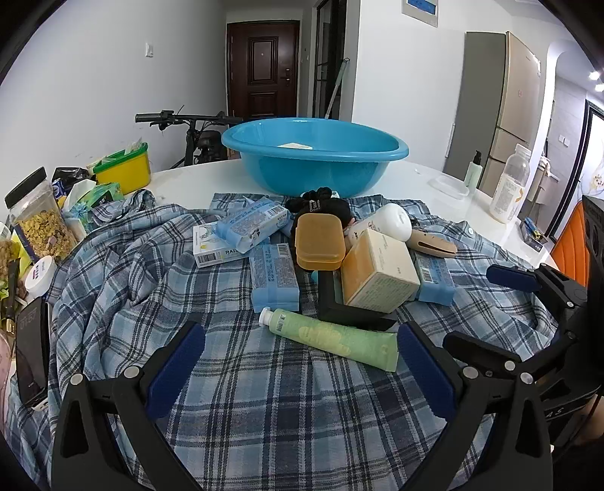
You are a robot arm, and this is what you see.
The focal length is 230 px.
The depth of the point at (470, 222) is 36.1 cm.
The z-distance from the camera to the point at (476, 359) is 9.4 cm.
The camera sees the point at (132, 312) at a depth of 16.5 cm.
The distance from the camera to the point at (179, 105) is 134.6 cm.
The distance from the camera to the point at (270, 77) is 306.5 cm.
